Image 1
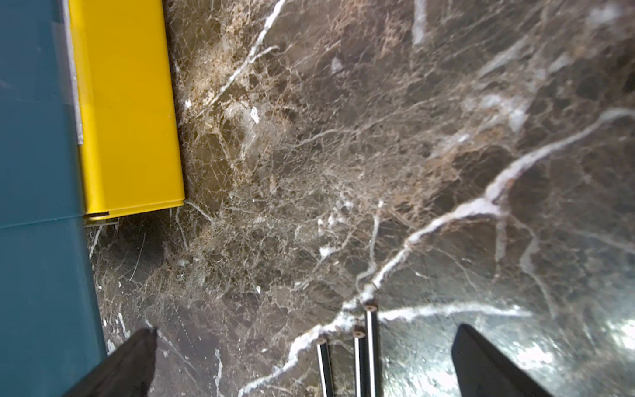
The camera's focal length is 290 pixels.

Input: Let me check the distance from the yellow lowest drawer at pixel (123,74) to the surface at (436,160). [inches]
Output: 8.6
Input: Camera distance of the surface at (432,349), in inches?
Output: 6.4
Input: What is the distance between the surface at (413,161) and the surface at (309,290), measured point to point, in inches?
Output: 4.0
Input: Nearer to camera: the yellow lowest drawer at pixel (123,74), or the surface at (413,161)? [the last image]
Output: surface at (413,161)
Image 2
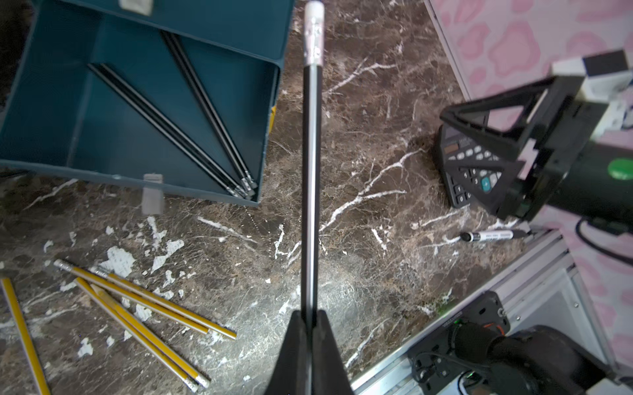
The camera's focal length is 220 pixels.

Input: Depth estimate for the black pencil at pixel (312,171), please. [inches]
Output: 3.2
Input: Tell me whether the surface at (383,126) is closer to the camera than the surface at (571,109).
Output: No.
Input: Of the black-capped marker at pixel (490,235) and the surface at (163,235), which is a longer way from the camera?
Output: black-capped marker at pixel (490,235)
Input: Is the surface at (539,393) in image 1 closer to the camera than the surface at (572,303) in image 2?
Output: Yes.
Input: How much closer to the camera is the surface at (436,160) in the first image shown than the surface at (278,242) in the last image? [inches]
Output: 6.7
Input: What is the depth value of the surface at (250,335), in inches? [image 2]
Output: 11.7
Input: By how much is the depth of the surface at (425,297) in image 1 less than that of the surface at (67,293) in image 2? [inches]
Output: 3.8
